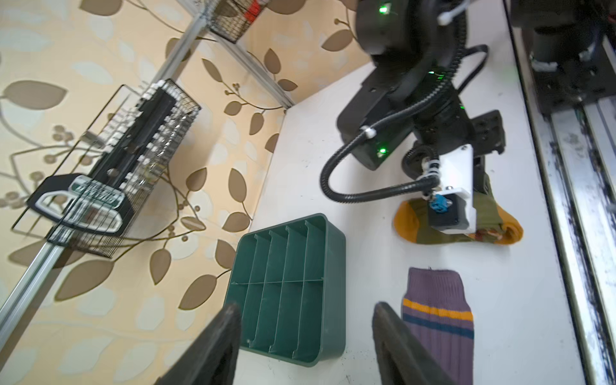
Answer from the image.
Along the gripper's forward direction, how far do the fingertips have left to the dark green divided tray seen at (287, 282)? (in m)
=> Around 0.256 meters forward.
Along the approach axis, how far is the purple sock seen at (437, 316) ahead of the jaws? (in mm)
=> Close to 133 millimeters.
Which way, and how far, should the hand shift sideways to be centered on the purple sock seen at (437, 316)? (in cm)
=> Best guess: 18.3 centimeters to the right.
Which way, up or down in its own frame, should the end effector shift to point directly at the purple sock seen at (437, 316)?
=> To aim directly at the purple sock seen at (437, 316), the end effector must shift, in its own frame, down.
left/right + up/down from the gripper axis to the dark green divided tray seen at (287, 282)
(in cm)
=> The in-plane displacement from the gripper axis to the dark green divided tray seen at (287, 282) amounts to 3.9 centimeters to the left and 26.6 centimeters down.
